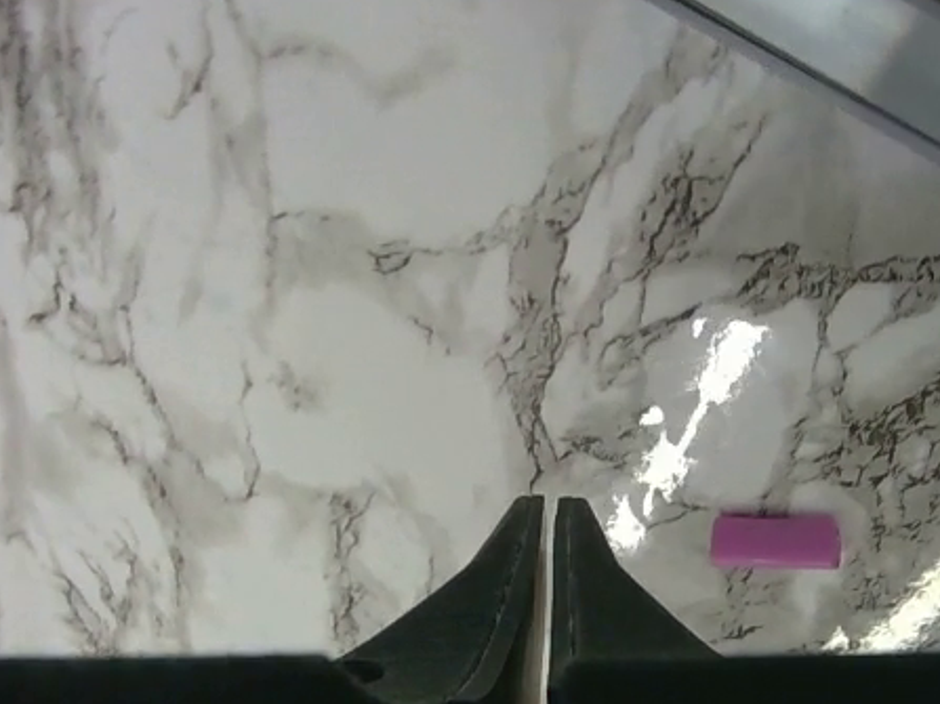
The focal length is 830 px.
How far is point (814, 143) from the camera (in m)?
0.165
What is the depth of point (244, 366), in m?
0.254
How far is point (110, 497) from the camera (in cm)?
31.3
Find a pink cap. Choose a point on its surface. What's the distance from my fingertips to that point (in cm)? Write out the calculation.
Where the fingertips would meet: at (552, 519), depth ≈ 14.9 cm
Pink cap: at (798, 541), depth ≈ 20.2 cm
Ahead = object depth − fingertip depth = 20.2 − 14.9 = 5.3 cm
Right of the fingertips ≈ 5.8 cm
Down from the fingertips ≈ 1.2 cm
Straight-line distance = √(ahead² + right² + down²) = √(5.3² + 5.8² + 1.2²) = 7.9 cm
